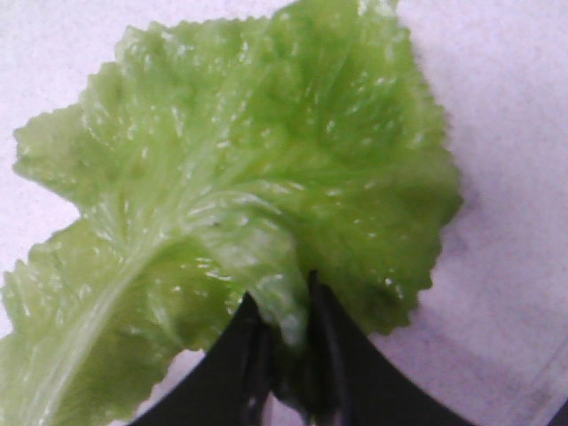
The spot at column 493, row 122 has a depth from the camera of 12.5 centimeters.
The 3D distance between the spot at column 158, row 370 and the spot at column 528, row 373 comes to 10.2 centimeters.
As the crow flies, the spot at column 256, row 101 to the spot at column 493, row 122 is 6.8 centimeters.
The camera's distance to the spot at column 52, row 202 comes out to 13.5 centimeters.
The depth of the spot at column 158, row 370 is 11.8 centimeters.
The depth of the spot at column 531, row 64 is 12.5 centimeters.
